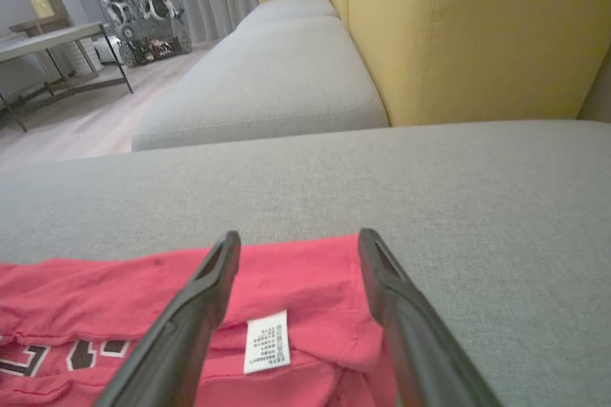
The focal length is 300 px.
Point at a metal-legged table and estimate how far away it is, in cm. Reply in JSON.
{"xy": [31, 42], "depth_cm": 162.5}
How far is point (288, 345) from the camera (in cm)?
16.0
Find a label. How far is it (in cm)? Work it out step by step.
Location: (267, 341)
Edge pixels: (263, 317), (267, 369)
Size in pixels = sqrt((267 - 263)^2 + (369 - 317)^2) = 52 px
Physical size: about 2.8 cm
Depth = focal length * physical size / size in pixels = 300 * 2.8 / 52 = 16.2 cm
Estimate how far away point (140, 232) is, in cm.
28.7
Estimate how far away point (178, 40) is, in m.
2.903
